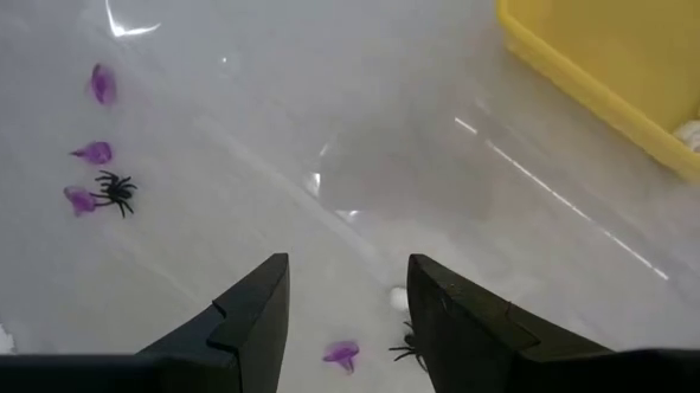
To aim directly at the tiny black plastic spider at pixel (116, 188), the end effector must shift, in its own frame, down.
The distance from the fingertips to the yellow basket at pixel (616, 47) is 18.6 cm.
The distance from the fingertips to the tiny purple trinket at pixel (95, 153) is 22.8 cm.
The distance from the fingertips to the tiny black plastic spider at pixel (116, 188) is 21.4 cm.
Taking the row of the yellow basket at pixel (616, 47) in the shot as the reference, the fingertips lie below it.
